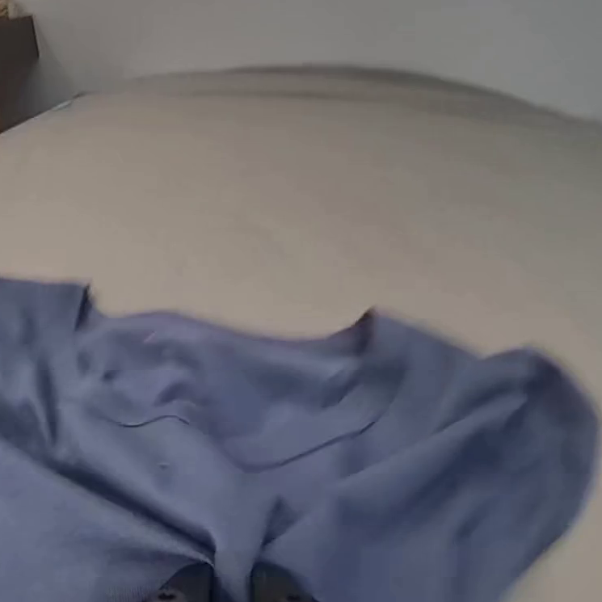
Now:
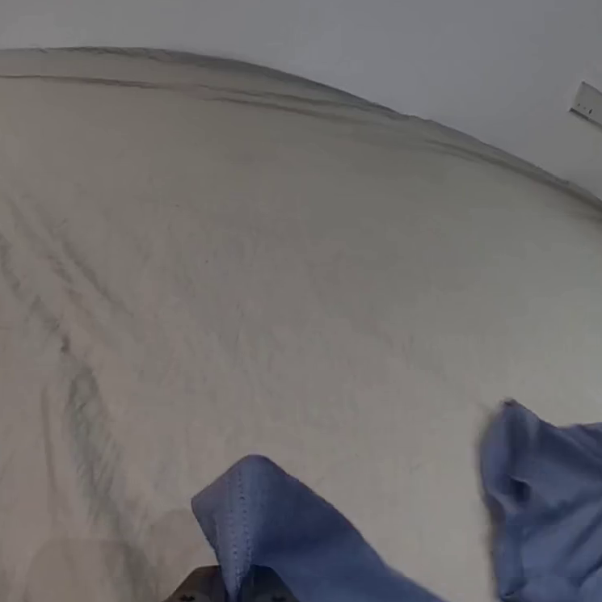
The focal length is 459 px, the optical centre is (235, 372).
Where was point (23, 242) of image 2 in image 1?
[361, 243]
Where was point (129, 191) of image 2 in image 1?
[425, 194]
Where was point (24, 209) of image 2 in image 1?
[333, 210]
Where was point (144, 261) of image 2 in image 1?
[499, 264]
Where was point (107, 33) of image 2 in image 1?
[266, 51]
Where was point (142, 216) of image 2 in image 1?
[460, 220]
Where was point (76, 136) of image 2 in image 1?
[321, 142]
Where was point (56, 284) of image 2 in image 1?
[435, 288]
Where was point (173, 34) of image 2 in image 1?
[335, 48]
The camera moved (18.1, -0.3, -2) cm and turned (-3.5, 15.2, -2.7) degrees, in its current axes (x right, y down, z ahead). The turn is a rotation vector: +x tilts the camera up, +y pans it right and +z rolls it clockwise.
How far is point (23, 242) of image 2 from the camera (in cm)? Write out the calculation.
In image 1: (361, 243)
Lens distortion: too large to triangulate
Depth ≈ 33.7 cm
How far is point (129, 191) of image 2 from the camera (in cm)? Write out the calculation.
In image 1: (425, 194)
Lens distortion: too large to triangulate
Depth ≈ 42.1 cm
